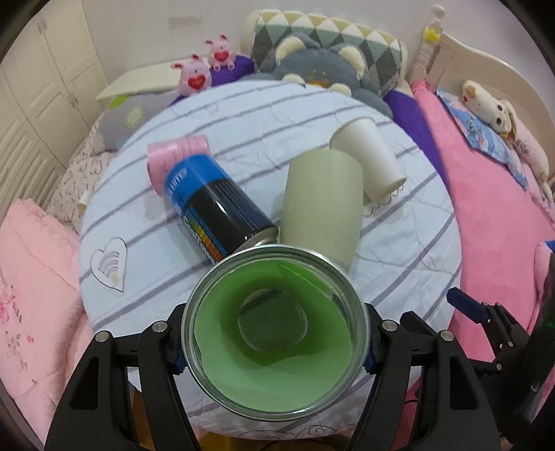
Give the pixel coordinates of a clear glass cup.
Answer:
[274, 350]

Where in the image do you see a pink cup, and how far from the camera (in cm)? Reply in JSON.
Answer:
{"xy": [177, 156], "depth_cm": 19.5}

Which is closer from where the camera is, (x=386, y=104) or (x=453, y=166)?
(x=453, y=166)

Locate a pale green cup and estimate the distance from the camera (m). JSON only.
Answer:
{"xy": [322, 201], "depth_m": 0.164}

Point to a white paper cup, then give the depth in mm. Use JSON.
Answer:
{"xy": [371, 160], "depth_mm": 205}

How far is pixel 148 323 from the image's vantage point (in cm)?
17.2

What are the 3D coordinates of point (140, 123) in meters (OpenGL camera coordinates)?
(-0.605, 0.474, -0.748)

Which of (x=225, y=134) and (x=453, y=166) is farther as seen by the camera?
(x=453, y=166)

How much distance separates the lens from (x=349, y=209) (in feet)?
0.544

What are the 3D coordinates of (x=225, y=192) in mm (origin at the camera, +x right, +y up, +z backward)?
(-40, 30, -174)

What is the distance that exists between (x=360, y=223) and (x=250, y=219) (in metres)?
0.093

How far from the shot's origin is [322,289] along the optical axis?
3.07 inches

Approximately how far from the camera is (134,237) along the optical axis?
211 mm

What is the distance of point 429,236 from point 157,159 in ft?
1.083

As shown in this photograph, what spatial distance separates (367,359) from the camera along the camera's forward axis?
64 mm

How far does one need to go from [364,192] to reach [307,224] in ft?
0.411

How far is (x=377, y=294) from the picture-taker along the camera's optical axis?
19.2 cm

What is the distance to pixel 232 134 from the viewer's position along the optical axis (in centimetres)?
28.3

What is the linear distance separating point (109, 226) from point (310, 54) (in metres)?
0.830

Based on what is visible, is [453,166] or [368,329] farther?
[453,166]

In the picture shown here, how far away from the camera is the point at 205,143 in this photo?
20.8cm
